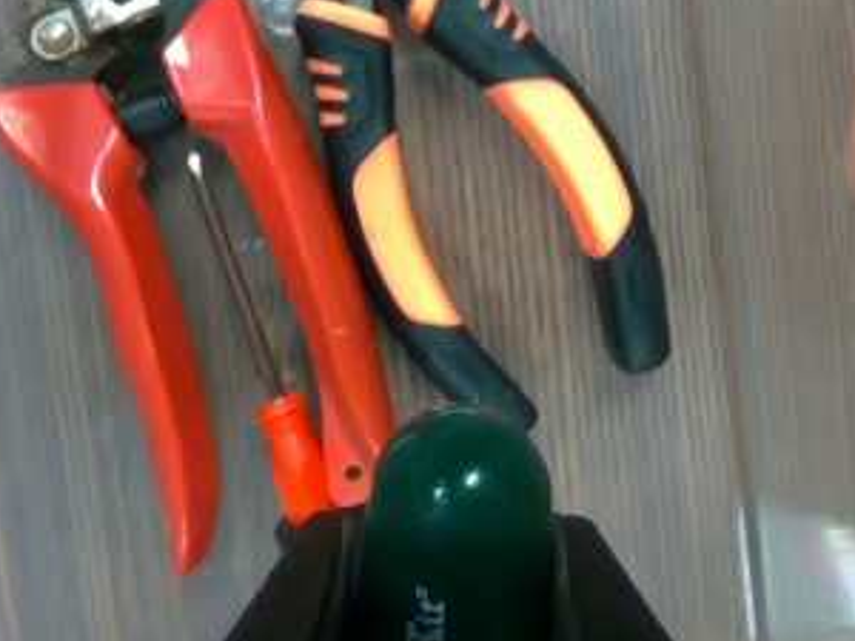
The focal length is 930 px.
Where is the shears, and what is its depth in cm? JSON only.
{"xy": [129, 277], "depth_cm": 16.9}
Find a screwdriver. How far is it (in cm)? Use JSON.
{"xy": [457, 508], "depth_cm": 8.4}
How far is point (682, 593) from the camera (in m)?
0.20
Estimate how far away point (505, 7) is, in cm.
17.5
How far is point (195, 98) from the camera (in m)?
0.17
